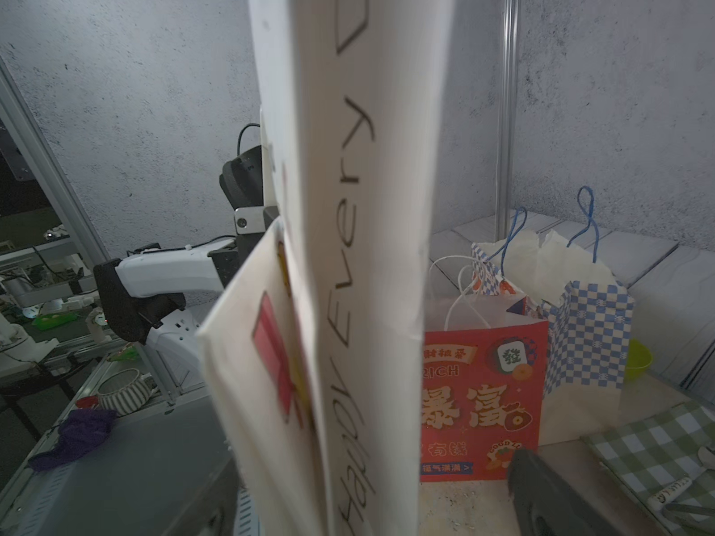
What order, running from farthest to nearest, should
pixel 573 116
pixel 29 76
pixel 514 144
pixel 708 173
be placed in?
pixel 514 144, pixel 573 116, pixel 29 76, pixel 708 173

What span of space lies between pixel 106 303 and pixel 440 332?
1.539 ft

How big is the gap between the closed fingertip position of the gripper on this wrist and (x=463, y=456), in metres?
0.437

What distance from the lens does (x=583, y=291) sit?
1.353ft

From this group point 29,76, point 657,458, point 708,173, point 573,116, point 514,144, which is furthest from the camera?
point 514,144

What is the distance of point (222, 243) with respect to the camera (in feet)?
1.350

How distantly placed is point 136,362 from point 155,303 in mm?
519

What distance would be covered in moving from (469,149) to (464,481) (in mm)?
710

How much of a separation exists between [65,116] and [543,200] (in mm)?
1001

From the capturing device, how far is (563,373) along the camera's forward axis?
455 millimetres

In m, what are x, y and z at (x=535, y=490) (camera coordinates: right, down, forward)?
(0.047, 0.054, 0.072)

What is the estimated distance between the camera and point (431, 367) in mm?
398

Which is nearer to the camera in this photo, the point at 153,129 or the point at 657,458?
the point at 657,458

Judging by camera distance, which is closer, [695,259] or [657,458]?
[657,458]

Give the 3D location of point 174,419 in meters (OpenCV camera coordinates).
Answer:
(-0.406, 0.318, 0.684)

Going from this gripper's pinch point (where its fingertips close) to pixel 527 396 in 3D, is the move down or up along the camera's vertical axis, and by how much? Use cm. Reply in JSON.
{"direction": "down", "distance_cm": 11.1}

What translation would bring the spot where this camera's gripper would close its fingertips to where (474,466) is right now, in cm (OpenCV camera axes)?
(17.6, 23.3, 34.8)

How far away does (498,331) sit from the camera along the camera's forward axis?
36.8 cm

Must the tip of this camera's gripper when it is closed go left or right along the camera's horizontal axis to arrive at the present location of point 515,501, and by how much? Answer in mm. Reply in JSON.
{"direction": "right", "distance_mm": 40}

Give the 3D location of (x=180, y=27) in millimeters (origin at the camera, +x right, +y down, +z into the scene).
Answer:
(-298, -382, 558)

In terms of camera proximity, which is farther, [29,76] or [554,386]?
[29,76]

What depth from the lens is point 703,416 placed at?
1.413 feet

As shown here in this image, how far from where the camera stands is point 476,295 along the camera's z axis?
436mm

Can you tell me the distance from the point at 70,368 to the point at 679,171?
1.602 m

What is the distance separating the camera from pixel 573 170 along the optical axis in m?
0.666

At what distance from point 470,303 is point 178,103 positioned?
61.2 cm

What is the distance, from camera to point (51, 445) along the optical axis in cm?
67.9
